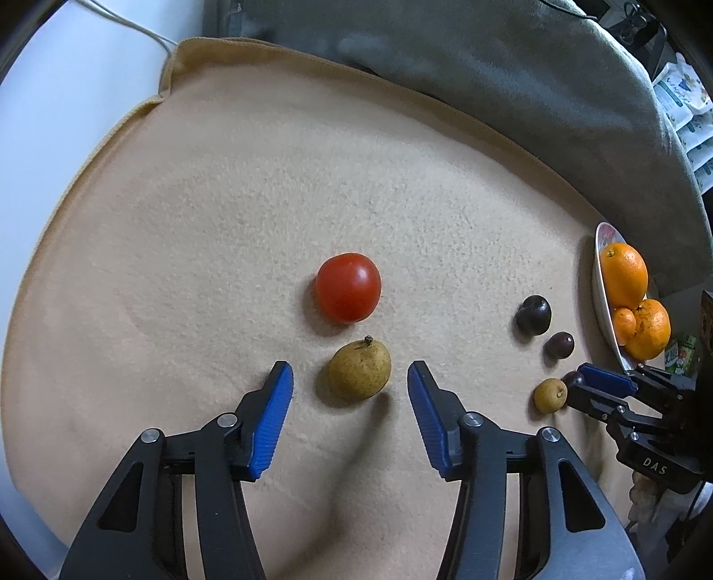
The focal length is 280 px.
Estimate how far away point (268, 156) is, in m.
0.156
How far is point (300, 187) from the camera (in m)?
0.154
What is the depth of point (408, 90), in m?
0.191
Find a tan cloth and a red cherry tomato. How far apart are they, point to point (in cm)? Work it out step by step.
Tan cloth: at (164, 291), depth ≈ 11.8 cm
Red cherry tomato: at (347, 284), depth ≈ 12.1 cm
Offset in the image plane ≈ 9.5 cm
Depth offset = 12.1 - 11.8 = 0.3 cm
Straight-line distance = √(offset in the image plane² + depth offset²) = √(9.5² + 0.3²) = 9.5 cm
